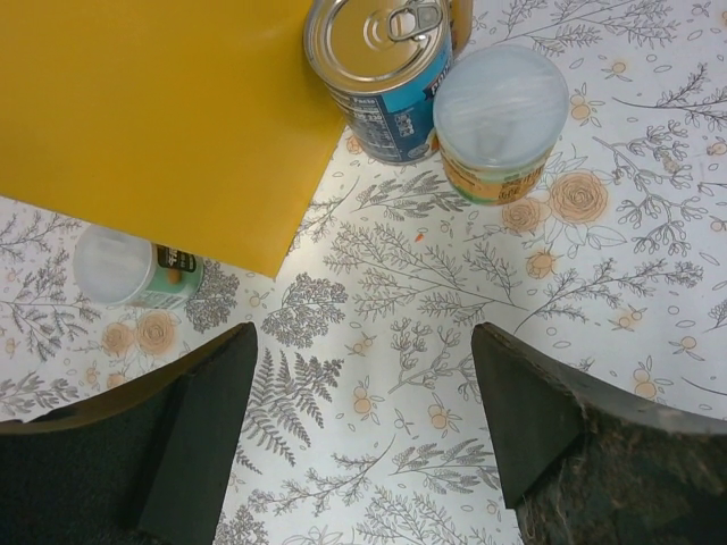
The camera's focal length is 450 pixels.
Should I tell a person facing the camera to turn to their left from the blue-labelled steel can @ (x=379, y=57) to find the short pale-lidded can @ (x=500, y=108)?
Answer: yes
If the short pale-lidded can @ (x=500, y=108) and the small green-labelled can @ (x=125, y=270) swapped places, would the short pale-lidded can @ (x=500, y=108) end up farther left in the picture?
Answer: yes
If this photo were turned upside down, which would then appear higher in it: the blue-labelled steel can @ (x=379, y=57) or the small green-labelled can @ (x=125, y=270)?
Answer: the small green-labelled can
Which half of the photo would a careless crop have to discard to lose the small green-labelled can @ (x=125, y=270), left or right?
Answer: left
